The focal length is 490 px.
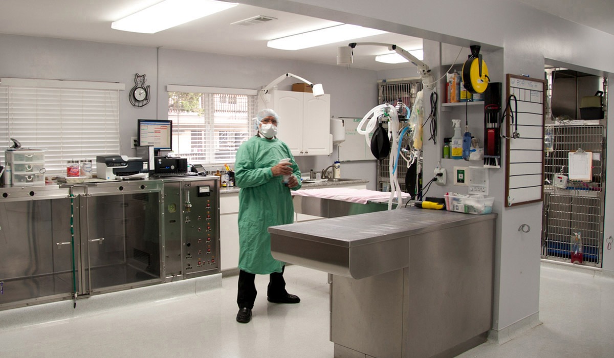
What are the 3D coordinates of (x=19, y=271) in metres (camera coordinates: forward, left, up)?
(4.30, 2.52, -0.81)

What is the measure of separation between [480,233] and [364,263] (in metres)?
1.24

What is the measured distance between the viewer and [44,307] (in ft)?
13.4

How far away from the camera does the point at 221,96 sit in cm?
593

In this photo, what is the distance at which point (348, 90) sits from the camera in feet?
23.2

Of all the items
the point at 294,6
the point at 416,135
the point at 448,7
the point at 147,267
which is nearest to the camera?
the point at 294,6

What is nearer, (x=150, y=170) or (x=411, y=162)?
(x=411, y=162)

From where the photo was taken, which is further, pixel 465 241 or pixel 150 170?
pixel 150 170

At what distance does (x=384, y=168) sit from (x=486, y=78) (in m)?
4.18

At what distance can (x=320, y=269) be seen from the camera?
256 cm

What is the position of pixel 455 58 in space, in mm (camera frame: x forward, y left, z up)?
(3564, -1076, 875)

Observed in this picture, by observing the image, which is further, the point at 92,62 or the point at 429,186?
the point at 92,62

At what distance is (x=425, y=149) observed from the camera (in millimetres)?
3779

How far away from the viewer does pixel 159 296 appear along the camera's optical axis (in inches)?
184

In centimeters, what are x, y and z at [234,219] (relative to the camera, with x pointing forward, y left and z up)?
(533, 79, -44)

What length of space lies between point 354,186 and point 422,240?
144 inches

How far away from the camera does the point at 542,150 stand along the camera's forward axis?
3824 mm

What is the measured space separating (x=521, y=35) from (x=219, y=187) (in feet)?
10.1

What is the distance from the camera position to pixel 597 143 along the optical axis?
5230mm

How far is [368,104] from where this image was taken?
7.36 m

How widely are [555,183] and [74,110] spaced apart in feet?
17.0

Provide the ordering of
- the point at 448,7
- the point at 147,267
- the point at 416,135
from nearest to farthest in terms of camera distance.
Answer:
the point at 448,7 → the point at 416,135 → the point at 147,267

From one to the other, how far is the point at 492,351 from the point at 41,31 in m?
4.66
